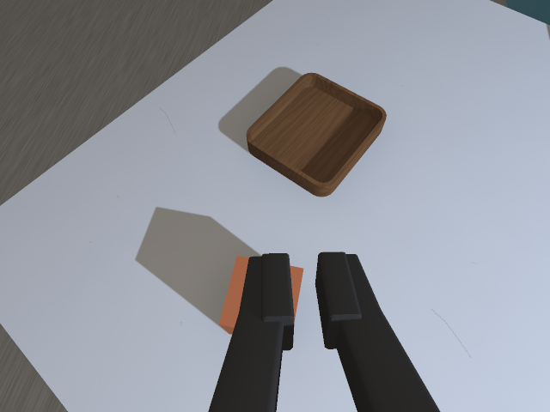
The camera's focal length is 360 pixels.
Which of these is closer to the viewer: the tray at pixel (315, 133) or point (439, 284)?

Point (439, 284)

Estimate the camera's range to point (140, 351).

235 millimetres

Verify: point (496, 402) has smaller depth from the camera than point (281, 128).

Yes

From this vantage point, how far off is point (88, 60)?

362 millimetres

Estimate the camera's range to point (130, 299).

251 millimetres

